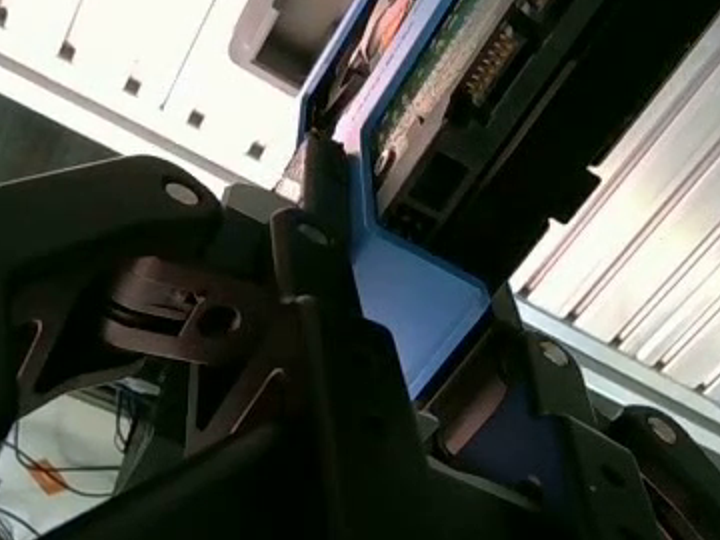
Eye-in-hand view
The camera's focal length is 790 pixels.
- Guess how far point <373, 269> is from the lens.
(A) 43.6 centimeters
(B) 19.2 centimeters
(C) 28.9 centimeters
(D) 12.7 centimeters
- (D) 12.7 centimeters
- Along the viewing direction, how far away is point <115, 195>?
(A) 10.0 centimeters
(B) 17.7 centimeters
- (A) 10.0 centimeters
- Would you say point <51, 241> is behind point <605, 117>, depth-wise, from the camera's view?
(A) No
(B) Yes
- (A) No
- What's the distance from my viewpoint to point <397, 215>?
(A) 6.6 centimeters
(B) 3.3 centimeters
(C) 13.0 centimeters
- (C) 13.0 centimeters
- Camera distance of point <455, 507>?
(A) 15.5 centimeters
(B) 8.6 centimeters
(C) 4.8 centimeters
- (B) 8.6 centimeters
